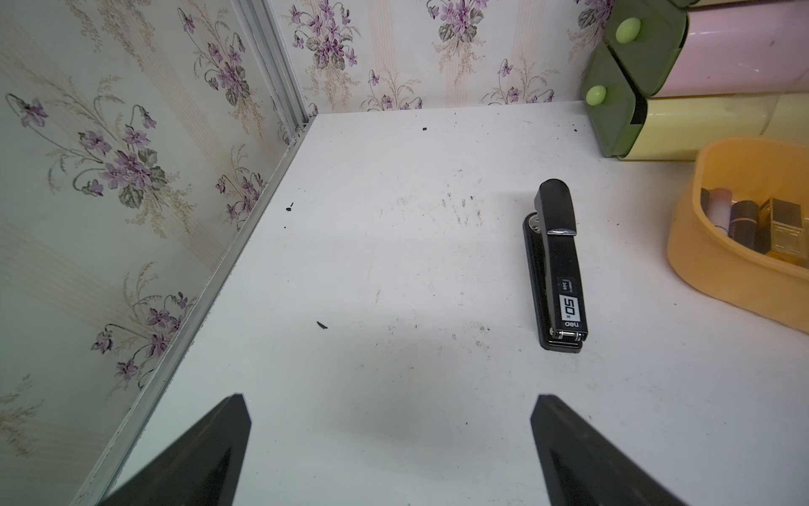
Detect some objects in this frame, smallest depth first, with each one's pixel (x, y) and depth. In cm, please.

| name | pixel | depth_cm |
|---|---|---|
| black stapler | [549, 232] | 25.5 |
| green plastic drawer unit | [647, 37] | 31.3 |
| green plastic drawer unit | [617, 113] | 35.2 |

